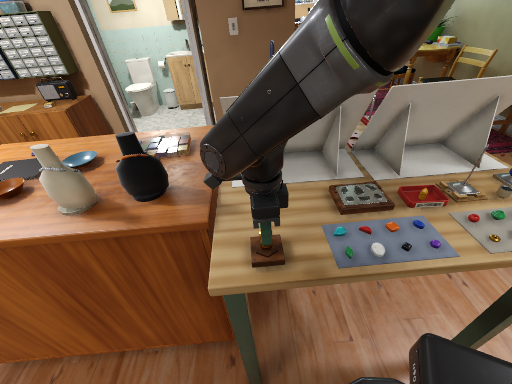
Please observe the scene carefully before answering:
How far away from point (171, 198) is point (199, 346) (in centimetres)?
88.9

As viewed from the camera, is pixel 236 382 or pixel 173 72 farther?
pixel 173 72

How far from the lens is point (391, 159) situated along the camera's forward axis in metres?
0.759

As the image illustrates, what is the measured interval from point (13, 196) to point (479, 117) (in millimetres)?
1479

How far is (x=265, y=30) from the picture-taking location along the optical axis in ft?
6.426

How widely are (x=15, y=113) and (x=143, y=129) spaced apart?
1.686 metres

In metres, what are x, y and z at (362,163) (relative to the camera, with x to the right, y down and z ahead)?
(0.364, -0.097, 0.796)

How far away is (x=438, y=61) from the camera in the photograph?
136.30 inches

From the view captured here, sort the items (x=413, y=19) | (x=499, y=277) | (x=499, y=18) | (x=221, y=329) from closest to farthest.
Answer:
(x=413, y=19) → (x=221, y=329) → (x=499, y=277) → (x=499, y=18)

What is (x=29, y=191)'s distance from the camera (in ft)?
2.514

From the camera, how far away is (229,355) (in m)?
1.123

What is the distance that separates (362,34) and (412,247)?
52.6 cm

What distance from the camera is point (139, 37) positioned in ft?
12.205

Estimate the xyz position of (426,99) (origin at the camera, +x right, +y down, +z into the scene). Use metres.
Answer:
(0.471, -0.256, 0.644)

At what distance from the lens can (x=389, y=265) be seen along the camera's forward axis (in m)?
0.489

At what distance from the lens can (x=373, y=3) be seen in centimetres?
12.0

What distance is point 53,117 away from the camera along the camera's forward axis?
1.859 metres

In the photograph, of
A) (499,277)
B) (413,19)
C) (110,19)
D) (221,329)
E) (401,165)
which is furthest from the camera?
(110,19)

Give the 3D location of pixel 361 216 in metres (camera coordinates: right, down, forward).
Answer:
(0.274, 0.064, 0.605)

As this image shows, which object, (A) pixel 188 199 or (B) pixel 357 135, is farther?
(B) pixel 357 135

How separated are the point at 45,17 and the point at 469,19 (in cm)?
457.7

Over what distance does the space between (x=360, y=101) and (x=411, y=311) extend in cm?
117.2

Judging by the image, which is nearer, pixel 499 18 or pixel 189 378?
pixel 189 378
